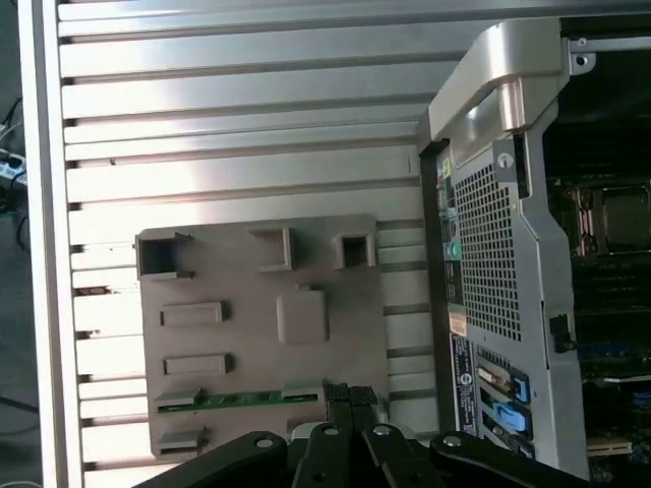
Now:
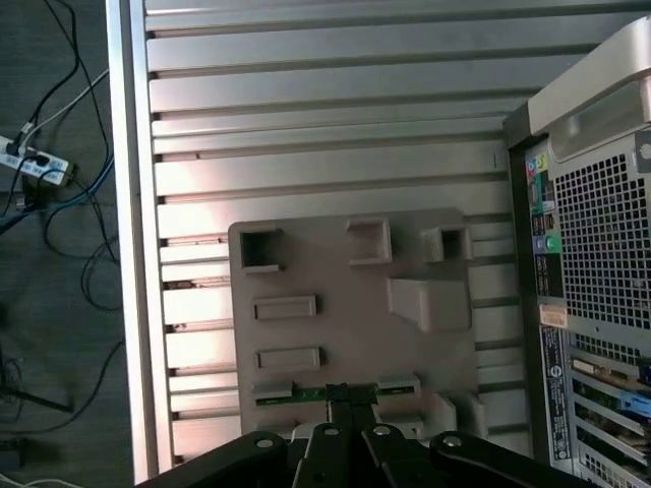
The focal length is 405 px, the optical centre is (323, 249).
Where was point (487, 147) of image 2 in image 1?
[402, 152]
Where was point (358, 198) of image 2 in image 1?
[270, 204]
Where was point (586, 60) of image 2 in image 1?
[459, 67]
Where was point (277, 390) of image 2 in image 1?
[181, 397]
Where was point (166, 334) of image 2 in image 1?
[77, 341]
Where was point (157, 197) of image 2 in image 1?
[69, 204]
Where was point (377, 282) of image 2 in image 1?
[287, 288]
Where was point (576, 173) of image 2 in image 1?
[467, 180]
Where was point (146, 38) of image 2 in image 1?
[59, 43]
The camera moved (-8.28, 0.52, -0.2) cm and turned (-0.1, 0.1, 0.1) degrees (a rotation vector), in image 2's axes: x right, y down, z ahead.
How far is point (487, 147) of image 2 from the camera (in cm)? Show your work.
Same point in image 1: (402, 152)
Lens distortion: small
Corrected for the turn = (402, 152) rotated by (0.1, -0.1, -0.1) degrees = (401, 151)
Disparity in x = 401 - 487 = -86 px
Pixels from centre = 401 - 323 = 78 px
Depth = (focal length * move right - pixels from centre * move ahead) / disparity = (405 * (-8.28) - 78 * (-0.2)) / (-86) = (-3353.4 - (-15.6)) / (-86) = -3337.8 / (-86) = 38.8 cm
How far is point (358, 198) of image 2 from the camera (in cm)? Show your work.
Same point in image 1: (270, 204)
Lens distortion: small
Corrected for the turn = (270, 204) rotated by (0.1, -0.1, -0.1) degrees = (269, 203)
Disparity in x = 269 - 358 = -89 px
Pixels from centre = 269 - 323 = -54 px
Depth = (focal length * move right - pixels from centre * move ahead) / disparity = (405 * (-8.28) - (-54) * (-0.2)) / (-89) = (-3353.4 - 10.8) / (-89) = -3364.2 / (-89) = 37.8 cm
